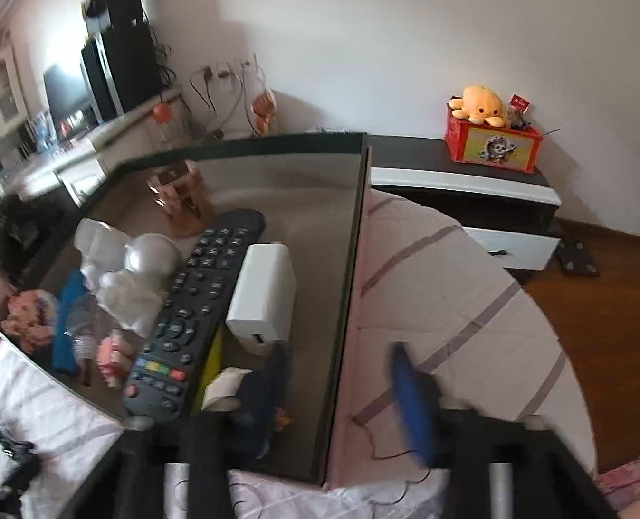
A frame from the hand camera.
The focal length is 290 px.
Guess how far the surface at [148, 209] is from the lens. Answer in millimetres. about 276 millimetres
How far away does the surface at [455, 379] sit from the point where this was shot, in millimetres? about 131 millimetres
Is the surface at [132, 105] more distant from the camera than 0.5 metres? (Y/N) Y
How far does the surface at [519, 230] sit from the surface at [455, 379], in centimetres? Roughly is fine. about 93 centimetres
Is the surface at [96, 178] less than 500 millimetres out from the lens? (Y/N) N
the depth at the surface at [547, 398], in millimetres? about 110 millimetres
